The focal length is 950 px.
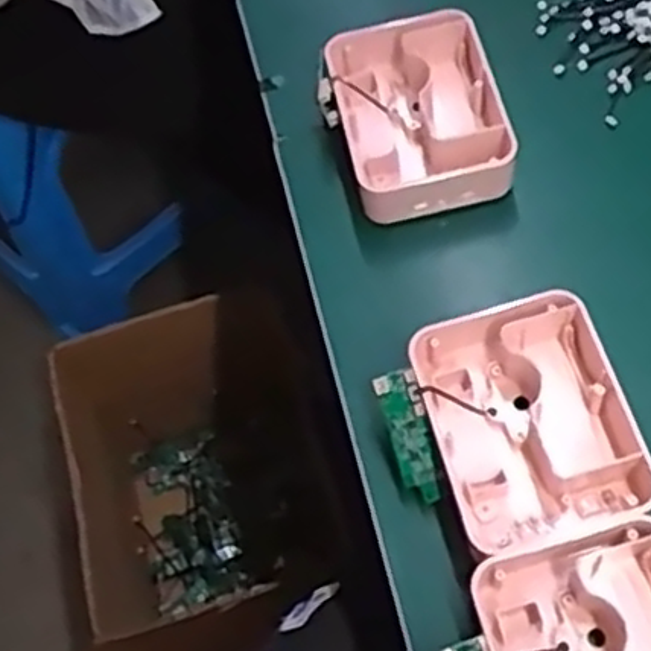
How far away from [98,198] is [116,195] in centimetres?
2.3

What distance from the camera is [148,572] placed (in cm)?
120.3

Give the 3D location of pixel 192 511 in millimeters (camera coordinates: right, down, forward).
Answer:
(-168, 235, 1225)

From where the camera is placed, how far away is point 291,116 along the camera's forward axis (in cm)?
63.6

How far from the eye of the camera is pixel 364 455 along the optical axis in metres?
0.545

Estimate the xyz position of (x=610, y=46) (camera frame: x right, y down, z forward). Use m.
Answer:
(0.194, -0.190, 0.629)

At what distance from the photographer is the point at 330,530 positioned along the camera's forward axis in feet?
3.755

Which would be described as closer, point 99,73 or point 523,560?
point 523,560

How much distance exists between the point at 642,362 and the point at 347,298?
0.184m

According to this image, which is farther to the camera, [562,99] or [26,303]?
[26,303]

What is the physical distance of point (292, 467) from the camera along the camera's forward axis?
1191mm

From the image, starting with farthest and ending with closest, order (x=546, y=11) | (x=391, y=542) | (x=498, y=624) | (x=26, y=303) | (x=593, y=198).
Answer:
(x=26, y=303), (x=546, y=11), (x=593, y=198), (x=391, y=542), (x=498, y=624)

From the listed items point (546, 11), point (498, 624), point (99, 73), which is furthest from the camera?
point (99, 73)

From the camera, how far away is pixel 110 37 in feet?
3.094

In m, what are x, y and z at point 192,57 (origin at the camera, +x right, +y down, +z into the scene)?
(-0.140, -0.283, 0.997)

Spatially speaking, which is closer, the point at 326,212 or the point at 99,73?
the point at 326,212

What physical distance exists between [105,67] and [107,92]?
1.87 inches

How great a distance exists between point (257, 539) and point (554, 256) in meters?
0.716

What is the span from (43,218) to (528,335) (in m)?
0.857

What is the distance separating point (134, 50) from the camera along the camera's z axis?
3.199 ft

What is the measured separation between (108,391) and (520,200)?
744 mm

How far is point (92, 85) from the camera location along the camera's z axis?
1033 mm

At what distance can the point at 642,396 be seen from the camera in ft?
1.725
